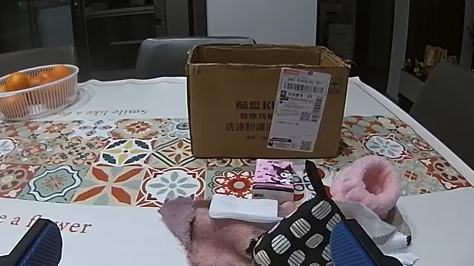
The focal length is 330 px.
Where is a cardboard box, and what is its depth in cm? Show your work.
Location: (233, 83)
Edges: (188, 100), (345, 102)
Size in pixels = sqrt((345 - 188)^2 + (102 - 100)^2) = 157 px
Actual size ≈ 22.7 cm
Depth = focal length * actual size / size in pixels = 330 * 22.7 / 157 = 47.7 cm
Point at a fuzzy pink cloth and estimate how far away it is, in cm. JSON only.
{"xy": [368, 183], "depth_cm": 32.3}
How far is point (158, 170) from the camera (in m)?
0.476
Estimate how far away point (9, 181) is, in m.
0.448
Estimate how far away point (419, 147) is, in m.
0.491
